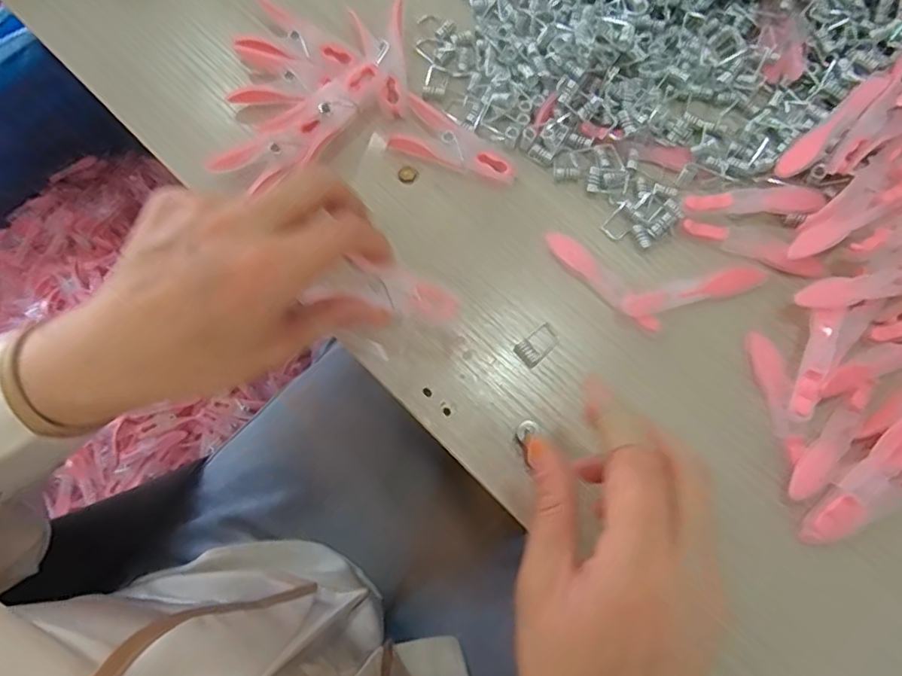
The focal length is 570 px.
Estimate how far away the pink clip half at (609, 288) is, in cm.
30.9
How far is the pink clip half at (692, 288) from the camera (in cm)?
30.4
